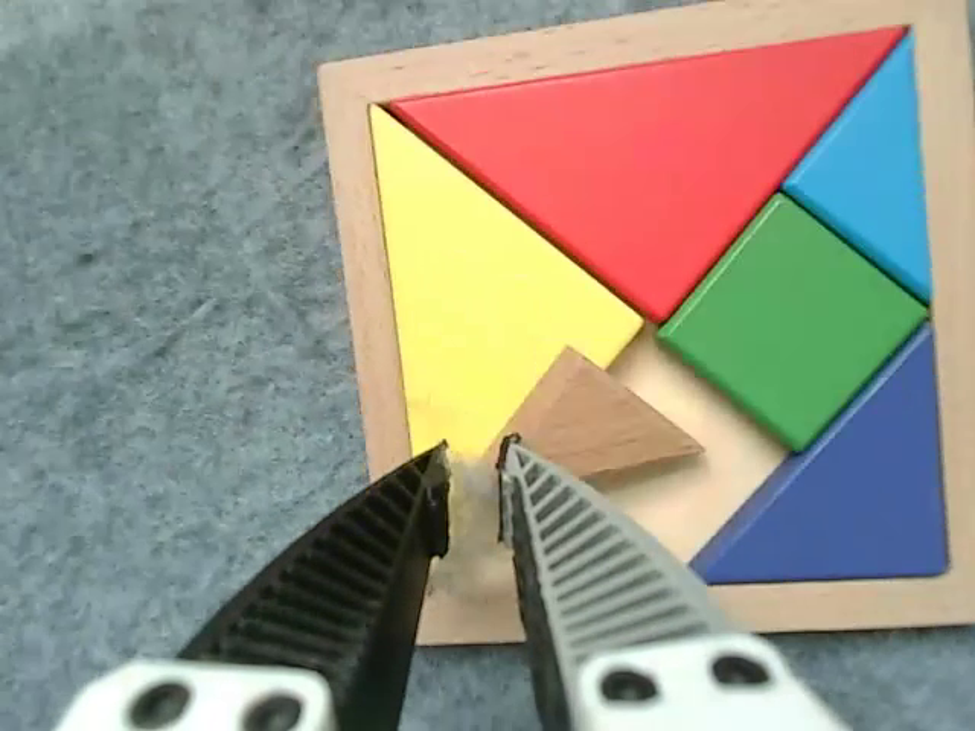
Would the green square located at [791, 311] make it through a 2 centimetres-wide passage?
Answer: No
What is the Euclidean distance between the green square located at [791, 311] and the yellow triangle located at [474, 305] in centimeters? Number only.
Answer: 5.9
Next, the distance between the dark blue triangle located at [853, 503] and the red triangle located at [639, 153]. Use centimeters. Number only.
Answer: 7.7
Please tell me the depth of the light blue triangle located at [869, 169] as seen from the camera. Use centimeters. Number only.
Answer: 12.4
What's the camera's distance to the square wooden tray located at [367, 273] in centimeters? Number only.
Answer: 14.1
